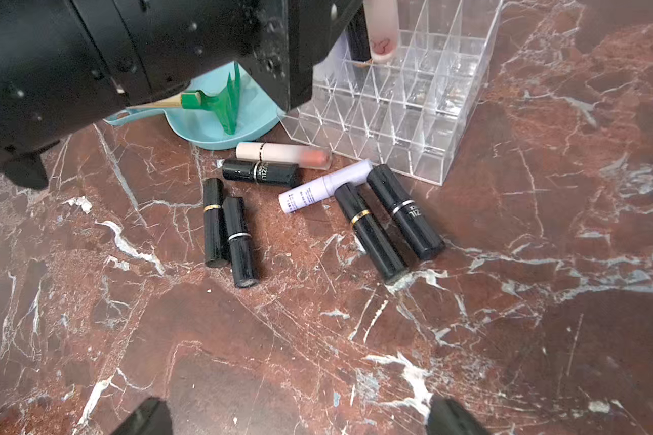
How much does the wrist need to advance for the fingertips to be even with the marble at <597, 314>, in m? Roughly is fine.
0.10 m

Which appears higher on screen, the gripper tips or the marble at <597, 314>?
the marble at <597, 314>

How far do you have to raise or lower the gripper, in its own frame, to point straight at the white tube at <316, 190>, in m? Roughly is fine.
down 0.02 m

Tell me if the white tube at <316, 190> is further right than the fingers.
yep

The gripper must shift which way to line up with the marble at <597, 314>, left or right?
right

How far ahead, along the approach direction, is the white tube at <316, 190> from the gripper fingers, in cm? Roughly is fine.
20 cm

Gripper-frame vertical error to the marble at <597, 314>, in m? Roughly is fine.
down 0.05 m

